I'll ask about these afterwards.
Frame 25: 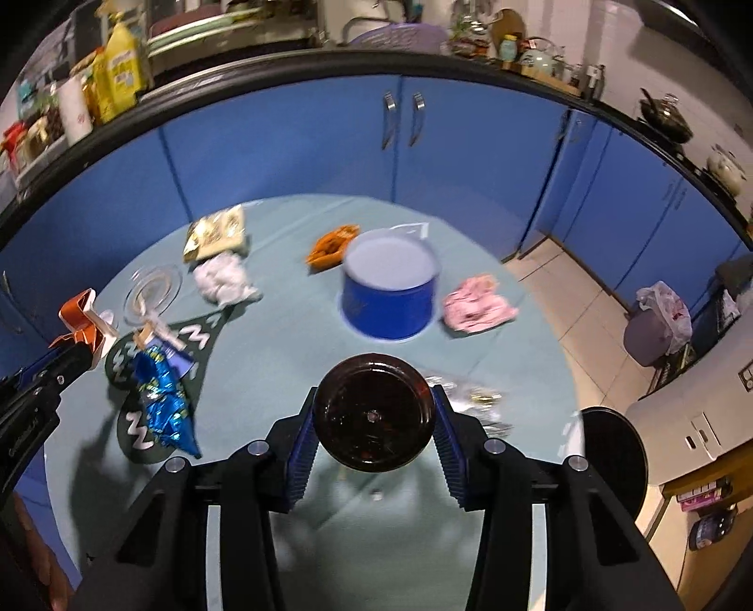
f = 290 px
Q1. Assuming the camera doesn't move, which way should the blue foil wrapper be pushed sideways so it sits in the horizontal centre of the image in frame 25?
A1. right

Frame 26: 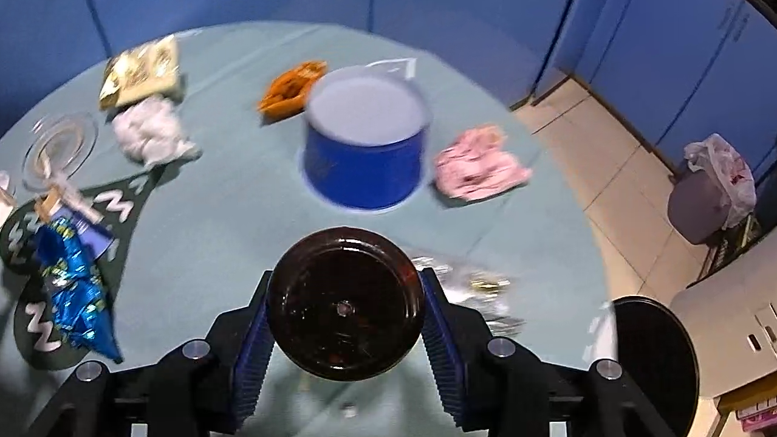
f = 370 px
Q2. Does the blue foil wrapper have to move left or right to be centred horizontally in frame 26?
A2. right

